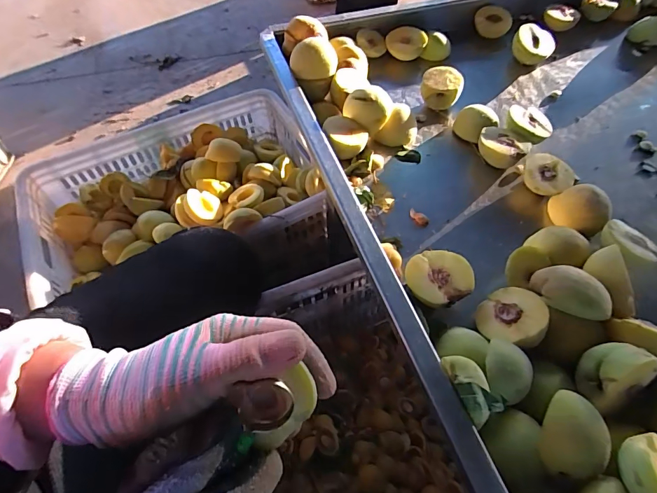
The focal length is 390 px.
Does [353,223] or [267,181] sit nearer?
[353,223]

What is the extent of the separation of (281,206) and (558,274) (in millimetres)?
440

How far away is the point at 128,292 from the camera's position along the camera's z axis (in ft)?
1.38

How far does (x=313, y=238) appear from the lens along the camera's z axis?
29.81 inches

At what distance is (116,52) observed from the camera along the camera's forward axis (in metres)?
1.46

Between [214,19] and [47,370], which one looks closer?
[47,370]

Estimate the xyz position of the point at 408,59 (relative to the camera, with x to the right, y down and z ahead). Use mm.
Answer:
(137, -319, 666)

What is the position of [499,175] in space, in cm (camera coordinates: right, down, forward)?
(22.6, -9.4, 51.9)

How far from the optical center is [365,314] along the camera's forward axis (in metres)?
0.70

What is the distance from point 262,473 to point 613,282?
0.35 m

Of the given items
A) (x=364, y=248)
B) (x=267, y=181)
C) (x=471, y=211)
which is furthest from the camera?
(x=267, y=181)

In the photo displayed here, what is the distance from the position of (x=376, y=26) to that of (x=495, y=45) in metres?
0.21

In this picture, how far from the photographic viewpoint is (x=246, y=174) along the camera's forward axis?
2.416 feet

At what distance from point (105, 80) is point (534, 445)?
158.8 centimetres

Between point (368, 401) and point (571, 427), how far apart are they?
1.277 feet

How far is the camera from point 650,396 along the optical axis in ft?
1.07

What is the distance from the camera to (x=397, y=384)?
65.7cm

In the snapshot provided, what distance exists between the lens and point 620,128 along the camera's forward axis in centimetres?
56.2

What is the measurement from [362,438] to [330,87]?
1.670 feet

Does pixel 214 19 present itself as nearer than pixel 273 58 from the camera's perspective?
No

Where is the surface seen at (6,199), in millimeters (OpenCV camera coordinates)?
(-878, -129, 1067)

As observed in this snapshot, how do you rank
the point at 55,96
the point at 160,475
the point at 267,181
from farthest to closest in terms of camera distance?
the point at 55,96
the point at 267,181
the point at 160,475

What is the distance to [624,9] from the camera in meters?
0.73
